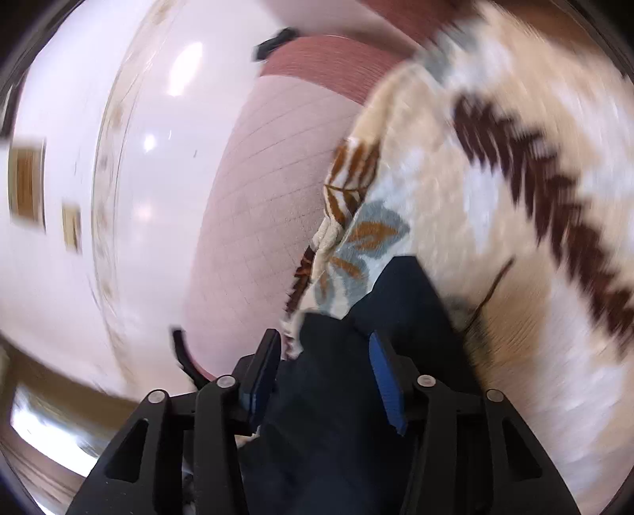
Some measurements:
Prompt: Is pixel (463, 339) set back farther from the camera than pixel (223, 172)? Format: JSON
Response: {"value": false}

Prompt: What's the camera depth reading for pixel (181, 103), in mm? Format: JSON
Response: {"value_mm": 405}

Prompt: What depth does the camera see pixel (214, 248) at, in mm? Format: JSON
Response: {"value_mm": 371}

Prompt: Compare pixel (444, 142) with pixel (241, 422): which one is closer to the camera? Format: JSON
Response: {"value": "pixel (241, 422)"}

